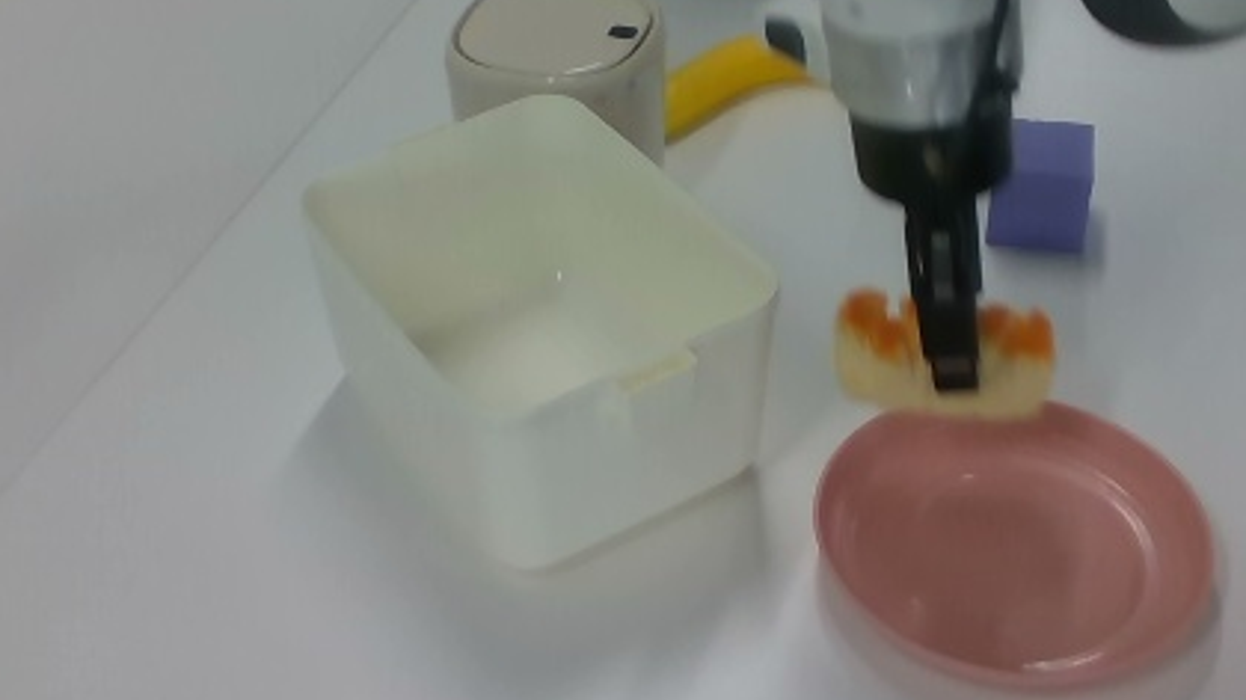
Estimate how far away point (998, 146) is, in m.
0.827
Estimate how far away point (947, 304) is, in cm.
83.3
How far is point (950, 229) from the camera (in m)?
0.842
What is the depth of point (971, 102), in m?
0.794
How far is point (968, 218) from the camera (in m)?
0.866
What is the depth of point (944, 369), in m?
0.900
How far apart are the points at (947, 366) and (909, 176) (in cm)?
12.2
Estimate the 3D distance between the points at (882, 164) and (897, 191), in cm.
1.5
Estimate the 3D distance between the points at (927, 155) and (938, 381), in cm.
15.0
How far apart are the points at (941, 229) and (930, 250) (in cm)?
1.2
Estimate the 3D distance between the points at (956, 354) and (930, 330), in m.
0.028
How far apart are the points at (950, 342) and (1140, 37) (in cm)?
21.6
